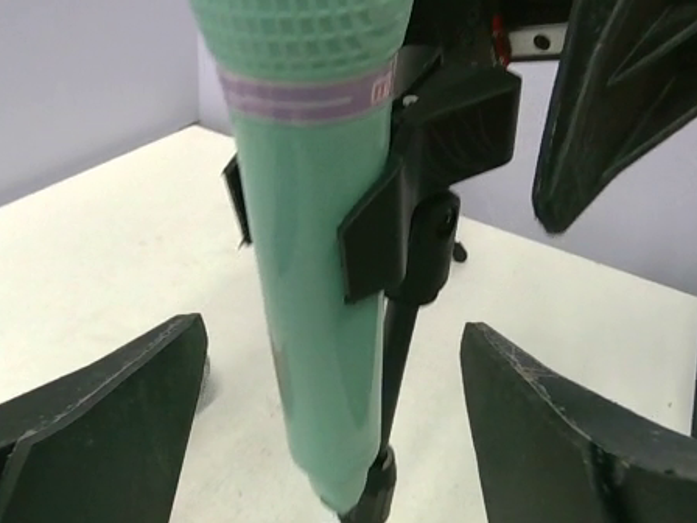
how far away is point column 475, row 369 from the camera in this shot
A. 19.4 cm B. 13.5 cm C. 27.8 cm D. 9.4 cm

B

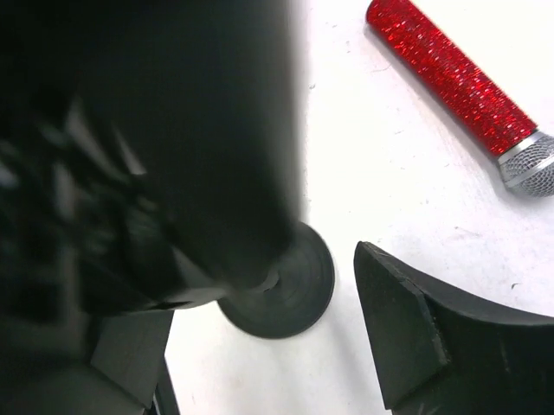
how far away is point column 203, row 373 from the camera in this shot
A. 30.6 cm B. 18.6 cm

A

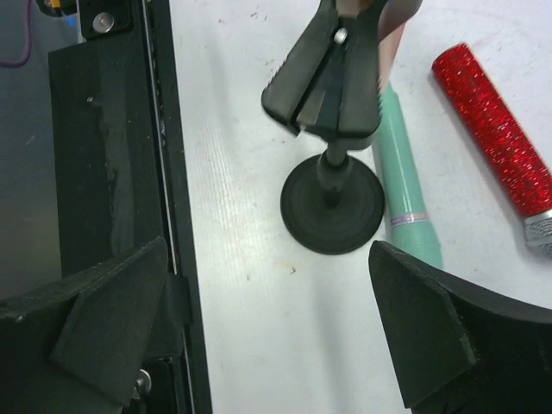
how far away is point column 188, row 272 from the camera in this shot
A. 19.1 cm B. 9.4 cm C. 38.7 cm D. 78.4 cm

C

